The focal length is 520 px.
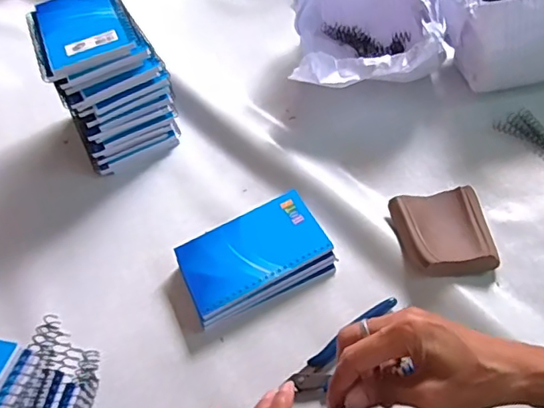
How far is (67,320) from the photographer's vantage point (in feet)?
1.686

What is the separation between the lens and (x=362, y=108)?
0.633 meters

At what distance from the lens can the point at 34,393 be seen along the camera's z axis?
1.285 feet

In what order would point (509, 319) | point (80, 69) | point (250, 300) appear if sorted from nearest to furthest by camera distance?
point (509, 319) → point (250, 300) → point (80, 69)

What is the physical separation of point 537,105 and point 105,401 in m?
0.528

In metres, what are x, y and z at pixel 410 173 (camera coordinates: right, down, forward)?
(0.150, -0.033, 0.548)

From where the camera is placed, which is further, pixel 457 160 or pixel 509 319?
pixel 457 160

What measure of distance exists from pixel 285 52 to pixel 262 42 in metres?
0.043

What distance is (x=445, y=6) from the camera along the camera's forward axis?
606 millimetres

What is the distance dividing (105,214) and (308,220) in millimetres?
226

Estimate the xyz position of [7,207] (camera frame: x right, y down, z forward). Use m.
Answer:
(-0.284, 0.002, 0.612)

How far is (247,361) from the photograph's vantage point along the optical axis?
464 millimetres

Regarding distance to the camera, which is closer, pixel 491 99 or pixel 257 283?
pixel 257 283

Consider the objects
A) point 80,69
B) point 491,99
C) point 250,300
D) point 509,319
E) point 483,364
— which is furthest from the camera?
point 491,99

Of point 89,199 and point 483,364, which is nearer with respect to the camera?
point 483,364

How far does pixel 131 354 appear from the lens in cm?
48.3

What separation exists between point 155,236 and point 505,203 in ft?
1.185

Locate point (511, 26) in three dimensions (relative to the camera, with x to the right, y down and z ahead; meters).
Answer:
(0.254, -0.188, 0.516)

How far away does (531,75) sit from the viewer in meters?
0.557

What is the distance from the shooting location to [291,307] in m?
0.483

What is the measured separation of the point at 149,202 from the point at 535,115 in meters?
0.442

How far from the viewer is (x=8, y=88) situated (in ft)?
2.502

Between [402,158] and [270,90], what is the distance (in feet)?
0.661
